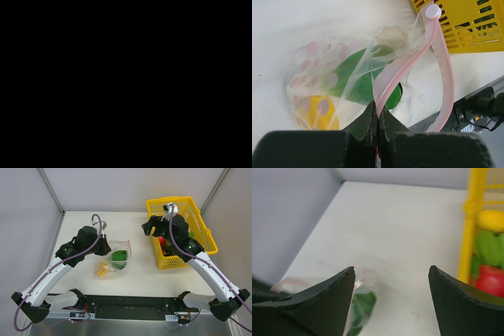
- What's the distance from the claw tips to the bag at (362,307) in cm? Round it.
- 24cm
